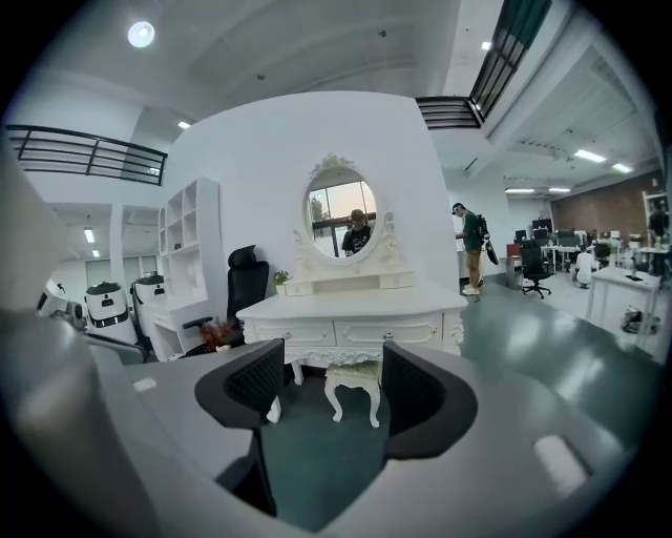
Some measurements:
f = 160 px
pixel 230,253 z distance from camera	132 centimeters
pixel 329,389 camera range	69 centimeters
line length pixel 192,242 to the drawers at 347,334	158 centimeters
